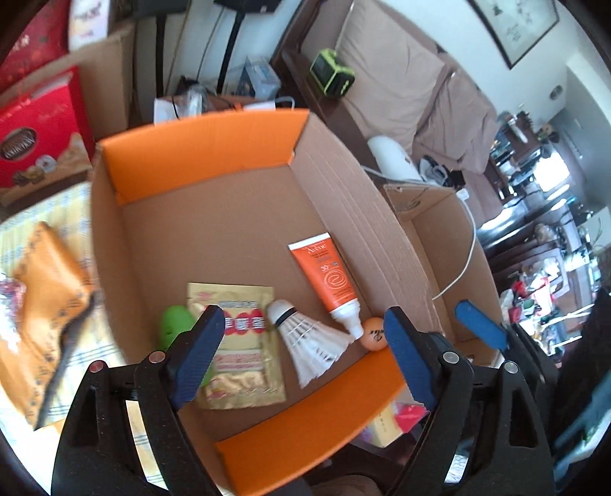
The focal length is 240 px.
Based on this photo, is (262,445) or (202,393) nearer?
(262,445)

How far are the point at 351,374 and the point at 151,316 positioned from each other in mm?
212

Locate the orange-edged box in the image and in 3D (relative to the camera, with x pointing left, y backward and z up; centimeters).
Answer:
(199, 153), at (11.1, -22.0, 9.9)

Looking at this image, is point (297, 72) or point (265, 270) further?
point (297, 72)

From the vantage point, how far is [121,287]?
0.462 ft

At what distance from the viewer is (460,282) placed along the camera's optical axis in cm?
42.7

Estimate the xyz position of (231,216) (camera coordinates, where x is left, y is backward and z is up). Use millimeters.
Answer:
(81, -259, 33)

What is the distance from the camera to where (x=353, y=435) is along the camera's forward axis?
0.409ft

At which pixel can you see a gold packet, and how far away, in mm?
(239, 343), 205 mm

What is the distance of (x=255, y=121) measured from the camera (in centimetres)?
22.5

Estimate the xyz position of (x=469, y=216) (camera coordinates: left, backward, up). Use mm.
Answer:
(-351, -405, 64)

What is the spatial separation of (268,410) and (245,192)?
0.247 m

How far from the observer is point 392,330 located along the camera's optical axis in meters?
0.098

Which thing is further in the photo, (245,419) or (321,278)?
(321,278)

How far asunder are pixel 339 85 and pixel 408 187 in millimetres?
338

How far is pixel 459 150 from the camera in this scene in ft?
3.725

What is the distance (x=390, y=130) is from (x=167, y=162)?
813mm

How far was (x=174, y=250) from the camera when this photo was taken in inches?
8.54

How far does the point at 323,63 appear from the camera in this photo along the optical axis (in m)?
0.481
